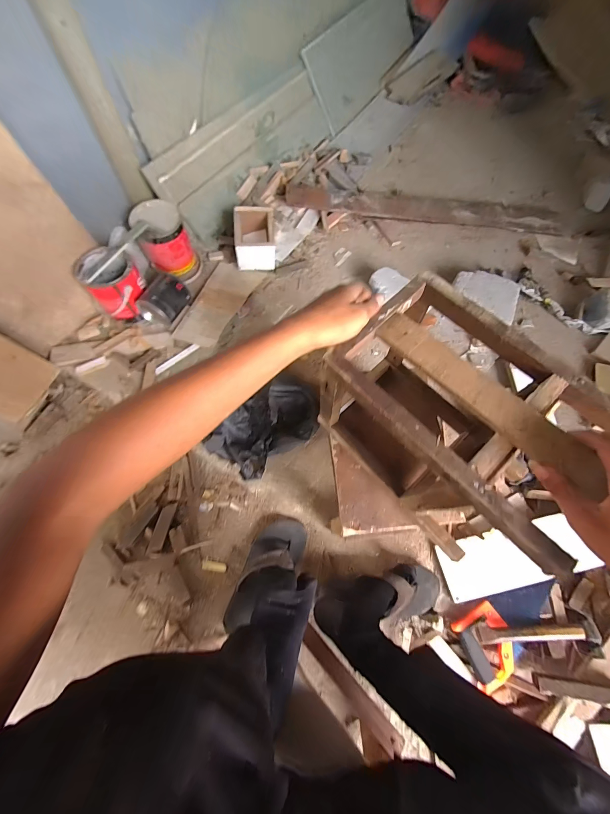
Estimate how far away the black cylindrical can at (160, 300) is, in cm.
88.9
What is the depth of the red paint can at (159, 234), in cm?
97.0
